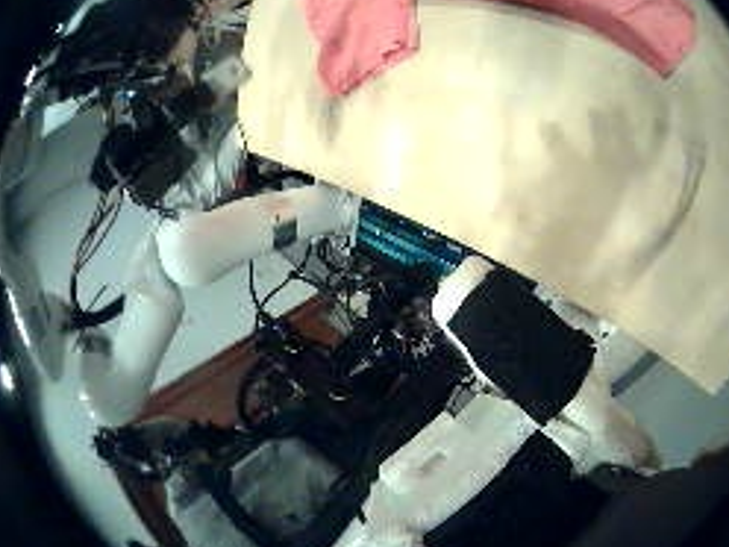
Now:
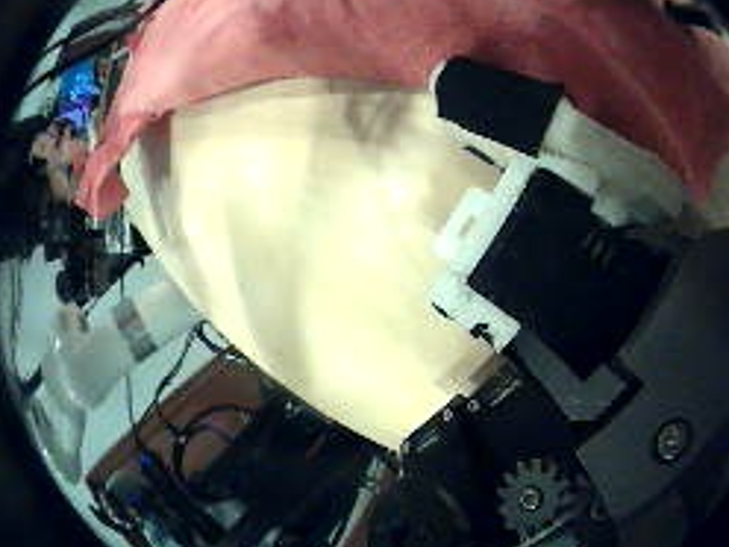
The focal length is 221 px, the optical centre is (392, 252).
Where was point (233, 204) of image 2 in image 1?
[485, 86]
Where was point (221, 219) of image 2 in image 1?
[467, 96]
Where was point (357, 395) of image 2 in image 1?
[544, 209]
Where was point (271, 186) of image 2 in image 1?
[522, 78]
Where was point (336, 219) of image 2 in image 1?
[558, 93]
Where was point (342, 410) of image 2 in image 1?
[522, 238]
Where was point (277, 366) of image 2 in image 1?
[469, 211]
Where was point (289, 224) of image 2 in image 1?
[531, 95]
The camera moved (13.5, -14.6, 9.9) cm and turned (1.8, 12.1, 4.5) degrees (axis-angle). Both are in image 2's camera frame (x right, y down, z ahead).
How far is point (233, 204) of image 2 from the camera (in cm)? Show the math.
Match in image 1: (485, 86)
Lens distortion: too large to triangulate
Estimated depth ≈ 11.0 cm
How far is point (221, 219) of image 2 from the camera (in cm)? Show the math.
Match in image 1: (467, 96)
Lens distortion: too large to triangulate
Estimated depth ≈ 12.0 cm
